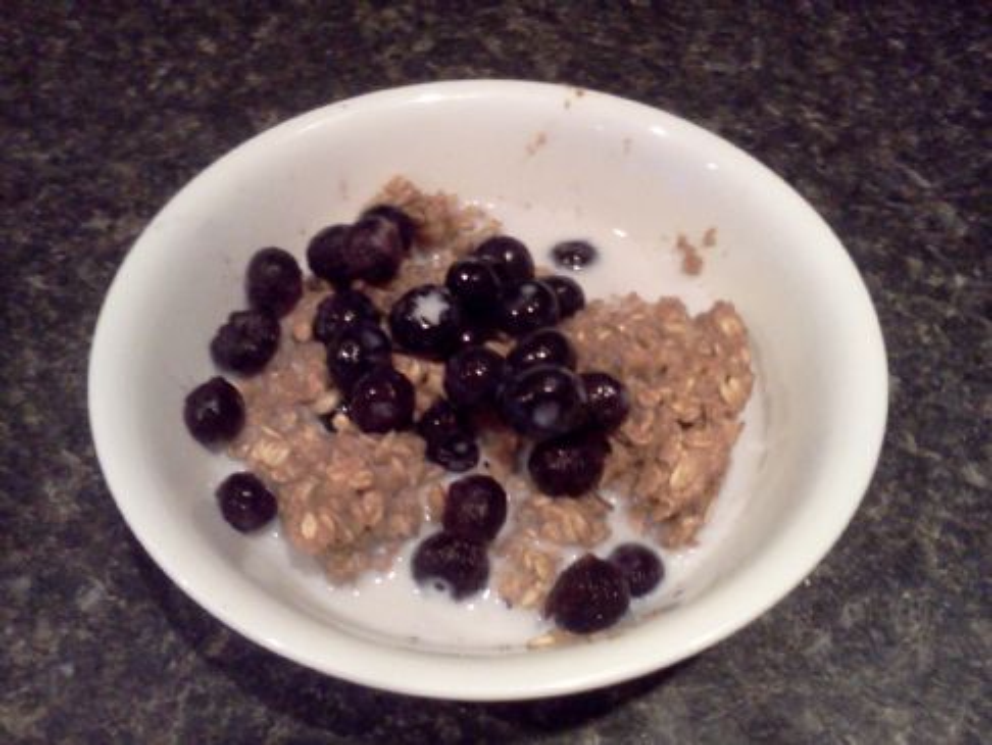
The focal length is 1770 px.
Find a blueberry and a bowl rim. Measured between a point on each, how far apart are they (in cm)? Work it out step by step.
Blueberry: at (588, 597), depth: about 33.1 cm
Bowl rim: at (535, 662), depth: about 30.6 cm
Gap across the image: about 1.3 cm
Depth gap = 33.1 - 30.6 = 2.5 cm
Straight-line distance = sqrt(gap across the image^2 + depth gap^2) = sqrt(1.3^2 + 2.5^2) = 2.8 cm
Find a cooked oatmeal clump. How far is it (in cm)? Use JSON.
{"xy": [670, 405], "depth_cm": 35.5}
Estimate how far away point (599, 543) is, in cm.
35.0
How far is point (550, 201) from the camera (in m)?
0.404
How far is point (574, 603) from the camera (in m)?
0.331
